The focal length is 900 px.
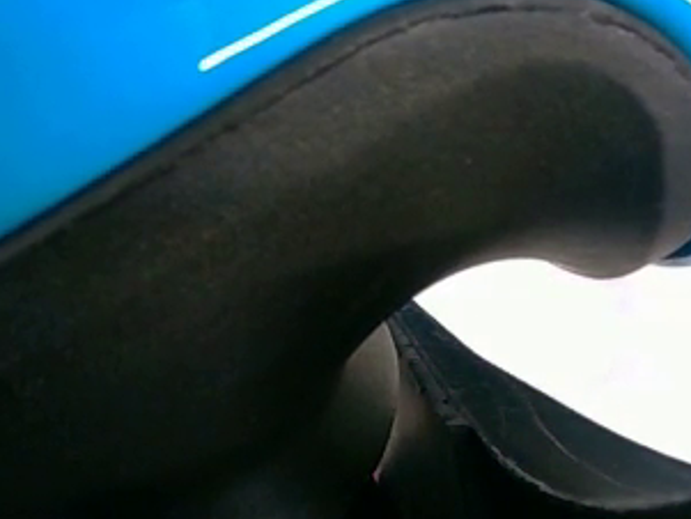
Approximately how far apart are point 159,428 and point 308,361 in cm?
1.3

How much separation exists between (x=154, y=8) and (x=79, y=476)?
38mm

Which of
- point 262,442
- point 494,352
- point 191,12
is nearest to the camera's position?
point 191,12

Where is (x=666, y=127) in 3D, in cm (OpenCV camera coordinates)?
(2.2, -0.9, 6.5)

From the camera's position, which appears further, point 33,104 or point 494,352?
point 494,352

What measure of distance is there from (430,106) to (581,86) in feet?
0.035

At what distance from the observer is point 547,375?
36.3cm

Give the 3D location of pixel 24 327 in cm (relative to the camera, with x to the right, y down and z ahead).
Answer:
(-2.1, 0.5, 5.9)

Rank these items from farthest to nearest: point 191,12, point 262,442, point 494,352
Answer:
point 494,352 → point 262,442 → point 191,12

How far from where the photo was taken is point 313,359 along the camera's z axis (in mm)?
72

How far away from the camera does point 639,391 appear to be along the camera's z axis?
1.264 feet

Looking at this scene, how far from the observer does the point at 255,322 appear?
0.065 meters

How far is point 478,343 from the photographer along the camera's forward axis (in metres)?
0.343

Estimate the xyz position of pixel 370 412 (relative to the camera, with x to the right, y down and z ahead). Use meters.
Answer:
(0.002, 0.015, 0.092)

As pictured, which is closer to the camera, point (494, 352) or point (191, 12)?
point (191, 12)

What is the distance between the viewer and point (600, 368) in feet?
1.220

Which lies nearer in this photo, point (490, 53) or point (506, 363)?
point (490, 53)

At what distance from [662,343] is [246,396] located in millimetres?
337

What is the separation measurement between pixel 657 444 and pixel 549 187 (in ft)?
1.198

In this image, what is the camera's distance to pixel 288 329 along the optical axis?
67 millimetres

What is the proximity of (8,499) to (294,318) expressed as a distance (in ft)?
0.089

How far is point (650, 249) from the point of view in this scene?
75 millimetres

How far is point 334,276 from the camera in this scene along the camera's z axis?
65 millimetres
